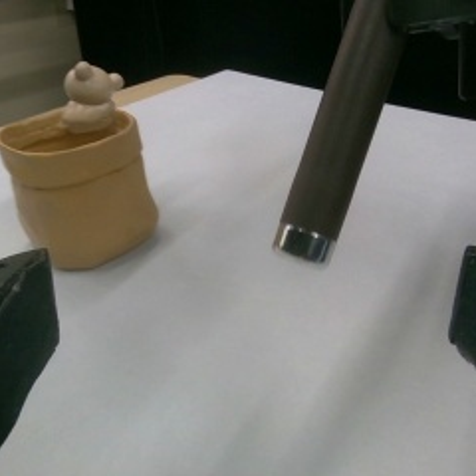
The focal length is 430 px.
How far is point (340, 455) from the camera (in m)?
0.171
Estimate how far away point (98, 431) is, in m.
0.178
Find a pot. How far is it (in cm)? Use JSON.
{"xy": [78, 195], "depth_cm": 23.0}
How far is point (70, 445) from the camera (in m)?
0.173
